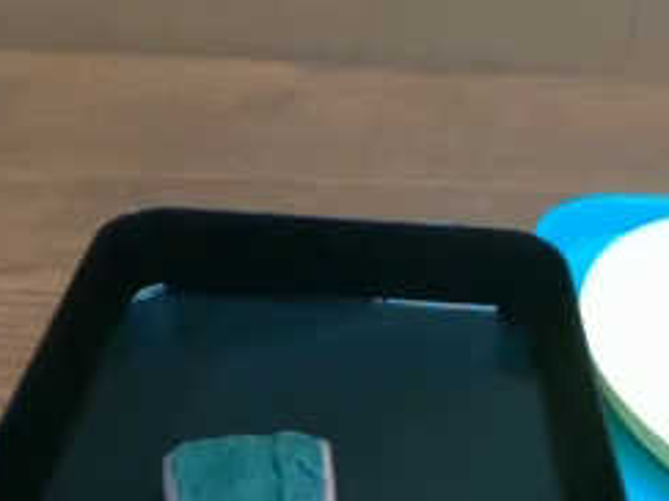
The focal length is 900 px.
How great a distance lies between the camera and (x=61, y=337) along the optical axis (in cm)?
31.3

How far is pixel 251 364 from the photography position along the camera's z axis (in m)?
0.350

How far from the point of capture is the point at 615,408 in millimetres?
330

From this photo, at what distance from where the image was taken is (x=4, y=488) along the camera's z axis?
271mm

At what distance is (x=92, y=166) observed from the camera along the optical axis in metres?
0.482

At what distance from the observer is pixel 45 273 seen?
0.402 metres

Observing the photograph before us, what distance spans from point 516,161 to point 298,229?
186mm

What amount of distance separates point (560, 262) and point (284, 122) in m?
0.236

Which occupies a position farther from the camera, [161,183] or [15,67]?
[15,67]

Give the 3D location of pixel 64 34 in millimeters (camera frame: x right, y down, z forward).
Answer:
(-187, -150, 612)

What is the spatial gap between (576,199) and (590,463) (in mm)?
203

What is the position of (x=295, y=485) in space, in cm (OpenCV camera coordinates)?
(-1.1, 6.9, 26.9)

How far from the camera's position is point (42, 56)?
60.5 cm

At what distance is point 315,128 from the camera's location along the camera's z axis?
525mm

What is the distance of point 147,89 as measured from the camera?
1.847 feet

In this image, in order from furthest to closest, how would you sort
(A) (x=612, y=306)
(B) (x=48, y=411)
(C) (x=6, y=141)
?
(C) (x=6, y=141)
(A) (x=612, y=306)
(B) (x=48, y=411)

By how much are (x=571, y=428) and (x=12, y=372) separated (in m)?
0.210

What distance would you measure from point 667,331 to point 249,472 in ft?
0.606

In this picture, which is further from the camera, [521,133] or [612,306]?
[521,133]

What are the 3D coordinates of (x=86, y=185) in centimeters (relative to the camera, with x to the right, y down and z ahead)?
(-12.9, -3.4, 46.6)

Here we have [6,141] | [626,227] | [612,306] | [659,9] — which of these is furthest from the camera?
[659,9]

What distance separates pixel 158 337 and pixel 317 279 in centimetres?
6.8

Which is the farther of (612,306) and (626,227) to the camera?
(626,227)
